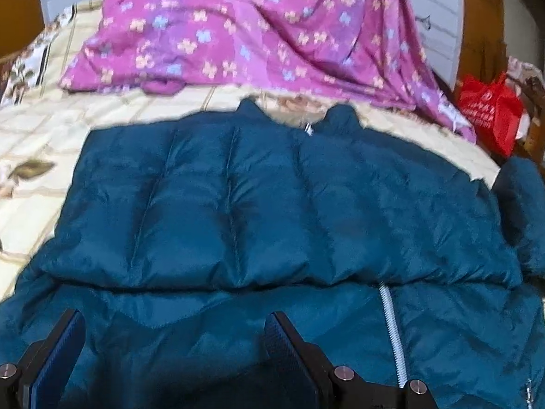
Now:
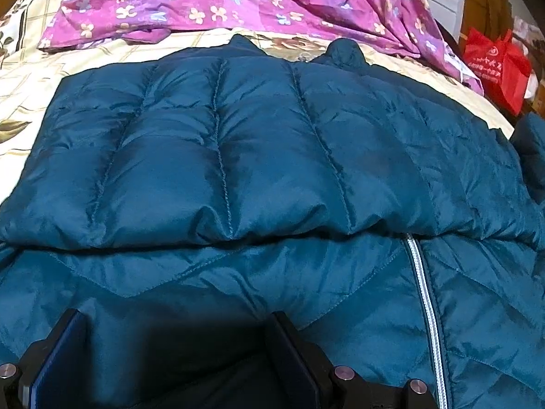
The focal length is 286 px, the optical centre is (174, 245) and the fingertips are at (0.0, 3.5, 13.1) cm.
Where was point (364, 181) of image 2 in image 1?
[344, 242]
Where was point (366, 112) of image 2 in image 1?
[352, 184]
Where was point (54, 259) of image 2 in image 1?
[92, 294]
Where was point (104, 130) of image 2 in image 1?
[135, 188]
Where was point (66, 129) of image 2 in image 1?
[102, 183]
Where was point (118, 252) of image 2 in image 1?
[148, 292]
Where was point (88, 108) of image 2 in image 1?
[121, 166]
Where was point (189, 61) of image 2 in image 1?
[205, 128]
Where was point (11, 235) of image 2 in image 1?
[57, 270]
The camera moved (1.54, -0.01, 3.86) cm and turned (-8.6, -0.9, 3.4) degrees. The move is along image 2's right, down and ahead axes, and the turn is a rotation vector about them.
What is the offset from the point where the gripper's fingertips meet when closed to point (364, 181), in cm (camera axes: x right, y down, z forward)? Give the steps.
Same point in image 1: (344, 242)
Lens distortion: too large to triangulate
Estimated depth ~ 11.5 cm
Right of the camera ~ 9.4 cm
Down from the camera ~ -3.1 cm
From the fingertips = (right, down, depth) - fingertips = (9.4, -3.1, 11.5) - (0.0, 3.5, 13.1) = (9.4, -6.6, -1.6) cm
If I closed now, would that point be between the fingertips? no
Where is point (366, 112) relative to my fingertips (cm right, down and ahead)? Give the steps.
Same point in image 1: (352, 184)
Lens distortion: too large to triangulate
Estimated depth ~ 14.2 cm
Right of the camera ~ 12.8 cm
Down from the camera ~ -8.8 cm
From the fingertips = (right, down, depth) - fingertips = (12.8, -8.8, 14.2) - (0.0, 3.5, 13.1) = (12.8, -12.3, 1.1) cm
If I closed now, would that point be between the fingertips? no
